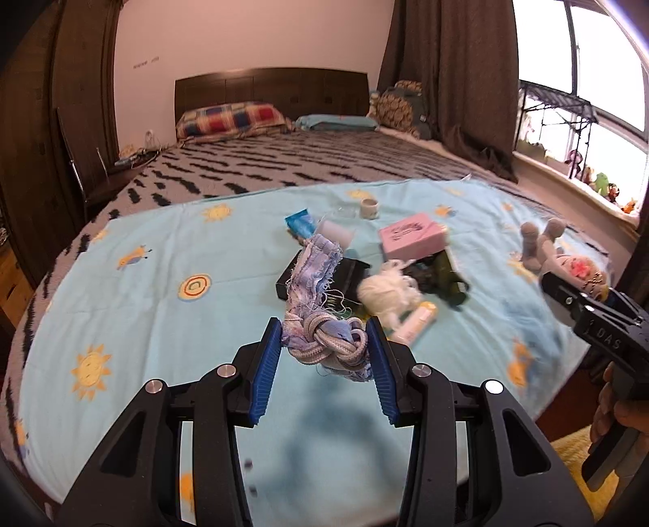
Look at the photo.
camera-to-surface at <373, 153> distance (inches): 36.3
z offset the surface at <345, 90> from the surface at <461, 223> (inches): 47.9
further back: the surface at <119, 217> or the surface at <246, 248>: surface at <119, 217>
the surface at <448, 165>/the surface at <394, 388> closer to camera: surface at <394, 388>
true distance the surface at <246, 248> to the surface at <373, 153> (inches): 30.5
